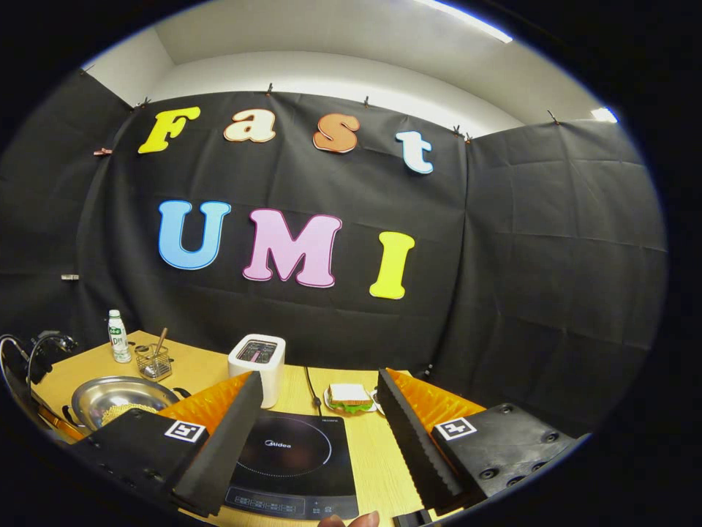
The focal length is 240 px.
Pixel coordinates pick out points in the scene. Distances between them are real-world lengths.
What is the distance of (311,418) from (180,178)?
43.92 inches

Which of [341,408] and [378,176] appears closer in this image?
[341,408]

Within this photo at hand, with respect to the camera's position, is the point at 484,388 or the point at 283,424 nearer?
the point at 283,424

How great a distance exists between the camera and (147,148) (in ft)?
2.211

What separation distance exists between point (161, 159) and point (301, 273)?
90.1 centimetres

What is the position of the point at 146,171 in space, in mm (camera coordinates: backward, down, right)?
(-681, -491, -894)

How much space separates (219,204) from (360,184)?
61.0cm

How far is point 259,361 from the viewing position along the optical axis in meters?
0.491

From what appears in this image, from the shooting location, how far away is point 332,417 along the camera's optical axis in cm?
43.3

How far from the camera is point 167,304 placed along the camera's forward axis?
77.3cm

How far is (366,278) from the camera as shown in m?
0.969

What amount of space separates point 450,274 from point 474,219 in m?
0.334

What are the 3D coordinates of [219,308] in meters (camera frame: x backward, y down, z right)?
(-0.844, 0.209, -0.531)

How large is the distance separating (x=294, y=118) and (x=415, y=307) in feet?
3.808

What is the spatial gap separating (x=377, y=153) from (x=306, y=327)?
94.3cm

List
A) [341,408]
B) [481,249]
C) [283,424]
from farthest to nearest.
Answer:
1. [481,249]
2. [341,408]
3. [283,424]

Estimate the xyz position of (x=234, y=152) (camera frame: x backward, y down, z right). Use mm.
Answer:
(-861, -576, -503)

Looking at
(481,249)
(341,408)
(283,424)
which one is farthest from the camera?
(481,249)

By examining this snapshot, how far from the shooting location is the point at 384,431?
16.94 inches

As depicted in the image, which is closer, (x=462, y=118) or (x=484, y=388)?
(x=484, y=388)

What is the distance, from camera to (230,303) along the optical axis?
0.855 m

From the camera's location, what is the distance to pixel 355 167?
0.982 metres

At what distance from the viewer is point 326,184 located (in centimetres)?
95.0
